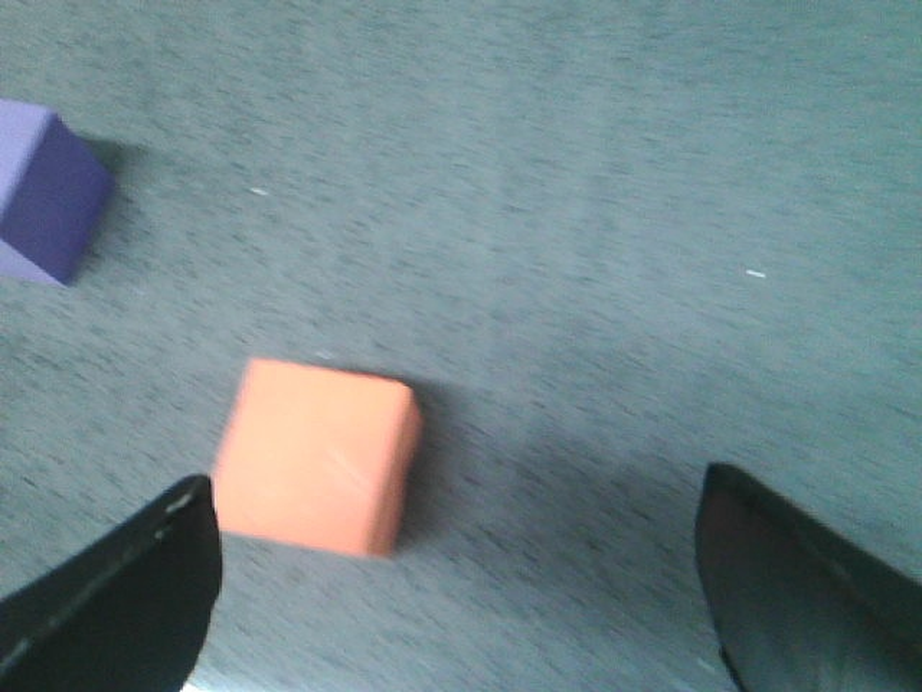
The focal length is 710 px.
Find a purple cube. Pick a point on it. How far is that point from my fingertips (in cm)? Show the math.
Where the fingertips would meet: pixel (474, 524), depth ≈ 11.7 cm
Purple cube: pixel (55, 188), depth ≈ 31.4 cm
Ahead = object depth - fingertip depth = 31.4 - 11.7 = 19.7 cm
Right of the fingertips ≈ -17.9 cm
Down from the fingertips ≈ -9.4 cm
Total distance = sqrt(ahead^2 + right^2 + down^2) = sqrt(19.7^2 + (-17.9)^2 + (-9.4)^2) = 28.2 cm
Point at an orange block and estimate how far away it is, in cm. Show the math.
Location: (319, 446)
Edge pixels: (298, 544), (333, 371)
Size in the image = sqrt((333 - 298)^2 + (544 - 371)^2) = 177 px
Real size ≈ 6.1 cm
Distance from the camera = focal length * real size / size in the image = 710 * 6.1 / 177 = 24.5 cm
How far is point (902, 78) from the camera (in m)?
0.38
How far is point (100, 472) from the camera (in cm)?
31.2
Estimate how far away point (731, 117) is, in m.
0.37
